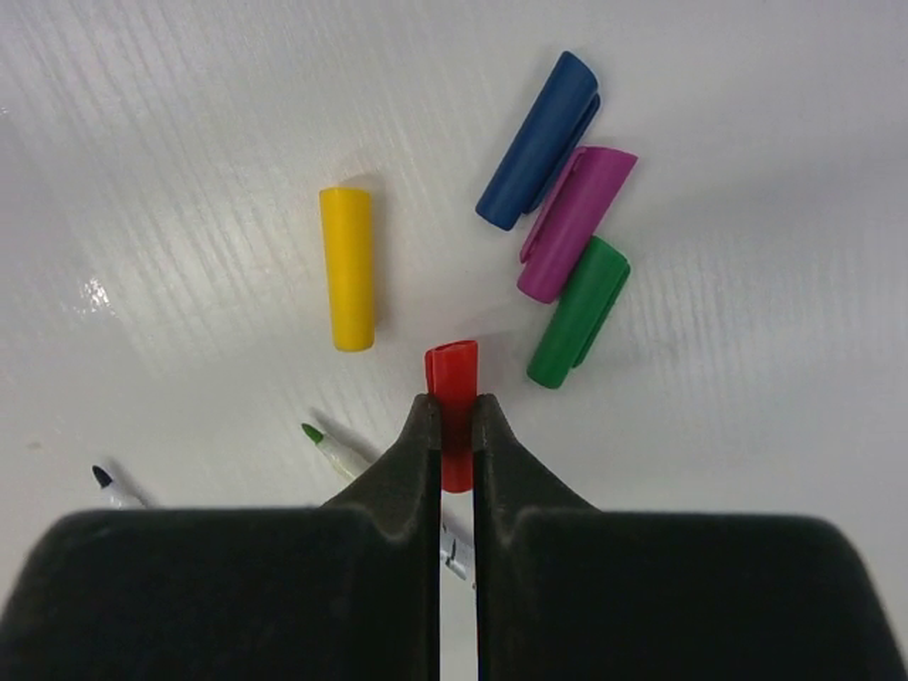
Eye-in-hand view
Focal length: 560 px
> Which direction, right or left, gets the purple cap located at (x=590, y=180) over to the yellow cap located at (x=345, y=206)?
Left.
> Would the green cap located at (x=598, y=280) need to be nudged right or left to be horizontally centred in the image?
Left.
> Going by the image alone, is the green cap located at (x=598, y=280) on the right or the left of the red cap located at (x=451, y=365)?
Right.
> Which way must the blue cap located at (x=559, y=117) move to reach the yellow cap located at (x=345, y=206), left or right?
Left.
> From what you can see, is the purple cap located at (x=590, y=180) too wide to fit between fingers opened to 3 centimeters?
No.
> Is the blue cap located at (x=559, y=117) thinner than 3 centimeters across?
Yes.
> Take the red cap located at (x=451, y=365) as the reference point: in the frame, is the yellow cap located at (x=345, y=206) up or down from it?
Up.
